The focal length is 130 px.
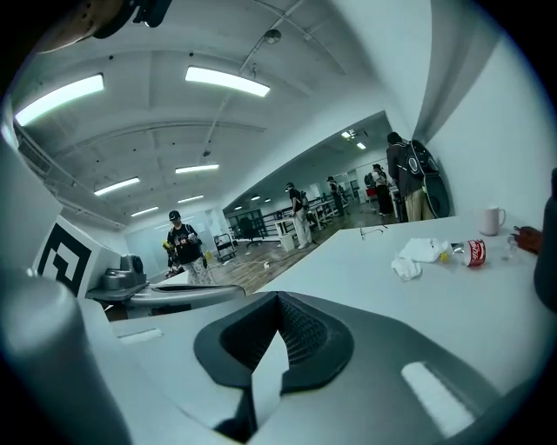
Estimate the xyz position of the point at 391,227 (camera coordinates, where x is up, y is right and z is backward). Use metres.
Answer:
(-0.018, 0.578, -0.558)

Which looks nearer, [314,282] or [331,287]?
[331,287]

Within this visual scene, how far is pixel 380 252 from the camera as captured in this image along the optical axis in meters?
0.399

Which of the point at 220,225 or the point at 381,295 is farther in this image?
the point at 220,225

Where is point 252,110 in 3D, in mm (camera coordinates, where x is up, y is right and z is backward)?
(2391, -554, -2250)

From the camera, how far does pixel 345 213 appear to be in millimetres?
4391

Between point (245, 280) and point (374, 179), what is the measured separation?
11.620 ft

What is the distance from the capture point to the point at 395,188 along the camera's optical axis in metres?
2.270

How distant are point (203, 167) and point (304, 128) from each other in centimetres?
251.1

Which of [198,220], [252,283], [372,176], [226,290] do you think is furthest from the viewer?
[198,220]

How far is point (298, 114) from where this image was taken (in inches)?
91.36

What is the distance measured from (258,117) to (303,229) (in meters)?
2.753

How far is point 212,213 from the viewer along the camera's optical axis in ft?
15.816

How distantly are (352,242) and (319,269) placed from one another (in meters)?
0.246

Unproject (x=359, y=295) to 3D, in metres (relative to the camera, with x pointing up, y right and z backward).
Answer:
(-0.175, 0.193, -0.267)

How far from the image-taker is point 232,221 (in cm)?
471.7

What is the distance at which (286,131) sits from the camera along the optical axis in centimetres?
266.8

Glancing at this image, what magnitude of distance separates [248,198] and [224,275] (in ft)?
9.746

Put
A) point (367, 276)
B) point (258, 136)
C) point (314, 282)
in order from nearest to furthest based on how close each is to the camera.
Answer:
point (367, 276) → point (314, 282) → point (258, 136)

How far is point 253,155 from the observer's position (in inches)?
143.16

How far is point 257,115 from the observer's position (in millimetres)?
2422

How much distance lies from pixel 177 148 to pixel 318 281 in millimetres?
4044

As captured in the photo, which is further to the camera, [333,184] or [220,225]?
[220,225]
